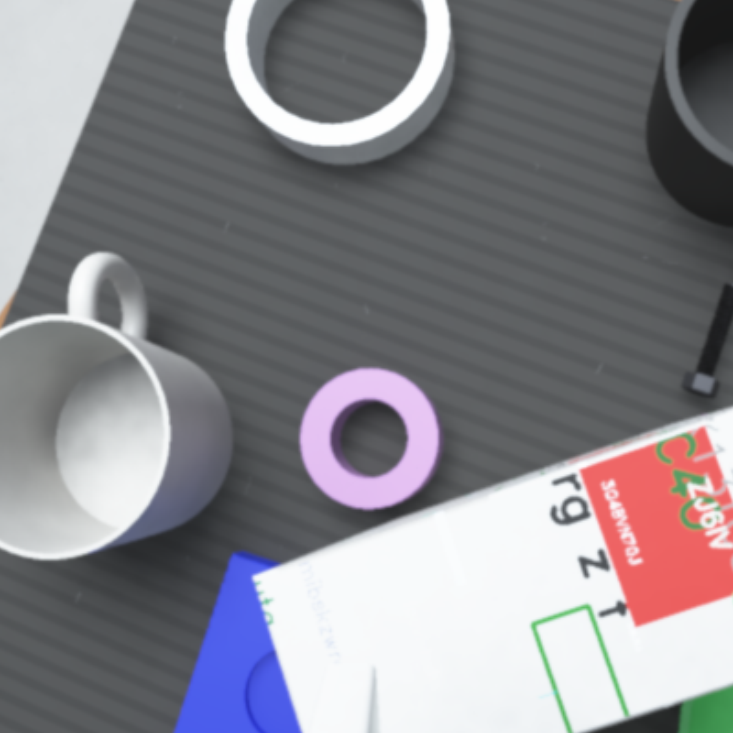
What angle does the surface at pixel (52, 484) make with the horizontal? 87°.
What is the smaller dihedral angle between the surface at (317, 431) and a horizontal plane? 0°.
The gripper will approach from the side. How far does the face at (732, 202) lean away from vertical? 1°.
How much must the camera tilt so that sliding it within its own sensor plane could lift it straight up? 77°.
